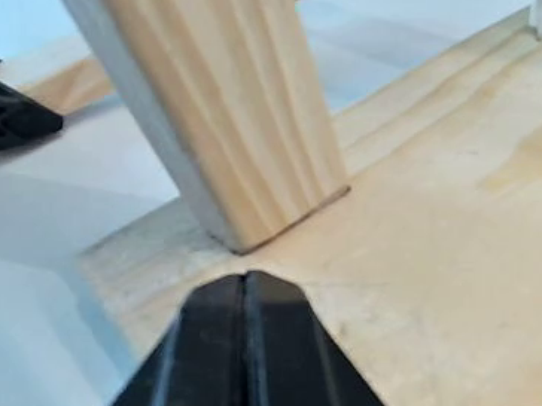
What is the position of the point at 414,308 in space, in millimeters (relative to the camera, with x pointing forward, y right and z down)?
(102, 32, 24)

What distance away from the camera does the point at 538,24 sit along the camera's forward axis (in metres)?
0.193

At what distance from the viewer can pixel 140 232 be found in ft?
0.441

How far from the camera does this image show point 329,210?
0.131 meters

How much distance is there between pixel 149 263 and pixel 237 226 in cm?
2.7

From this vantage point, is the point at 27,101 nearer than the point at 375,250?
No

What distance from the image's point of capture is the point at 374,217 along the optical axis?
12.7 cm

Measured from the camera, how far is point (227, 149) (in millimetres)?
112

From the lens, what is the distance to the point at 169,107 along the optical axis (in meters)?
0.104

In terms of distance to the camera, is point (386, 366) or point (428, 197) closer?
point (386, 366)

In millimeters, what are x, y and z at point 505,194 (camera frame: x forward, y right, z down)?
(129, 62, -2)

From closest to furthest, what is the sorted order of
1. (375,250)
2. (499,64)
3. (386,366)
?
1. (386,366)
2. (375,250)
3. (499,64)

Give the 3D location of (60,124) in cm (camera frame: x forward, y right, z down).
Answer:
(22.9, -10.7, -4.0)

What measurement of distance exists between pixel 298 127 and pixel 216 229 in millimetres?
34

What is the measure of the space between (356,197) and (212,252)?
4.4cm

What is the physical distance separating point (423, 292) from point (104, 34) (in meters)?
0.090

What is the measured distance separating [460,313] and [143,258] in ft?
0.269

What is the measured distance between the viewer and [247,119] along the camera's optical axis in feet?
0.373

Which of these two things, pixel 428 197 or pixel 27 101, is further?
pixel 27 101

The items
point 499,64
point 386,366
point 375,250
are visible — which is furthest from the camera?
point 499,64

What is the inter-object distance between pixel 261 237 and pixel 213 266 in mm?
15

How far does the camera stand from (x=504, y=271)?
108 millimetres

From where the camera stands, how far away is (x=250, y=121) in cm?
11.4
